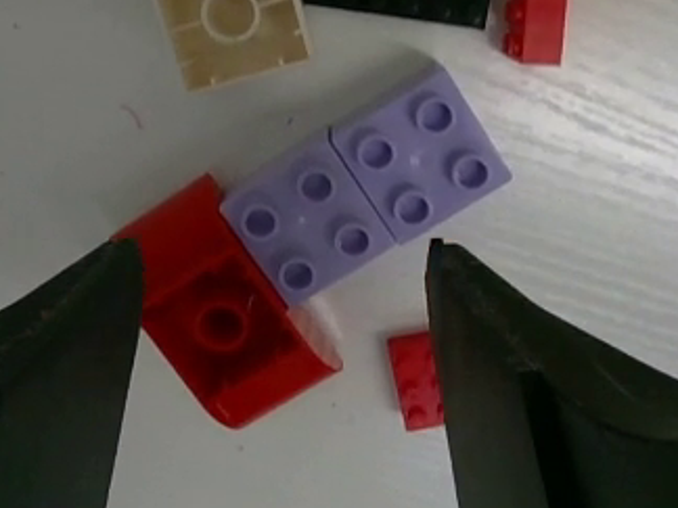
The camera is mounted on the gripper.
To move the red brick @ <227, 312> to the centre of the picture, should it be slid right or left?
Right.
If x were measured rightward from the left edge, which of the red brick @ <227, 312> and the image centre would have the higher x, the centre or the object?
The centre.
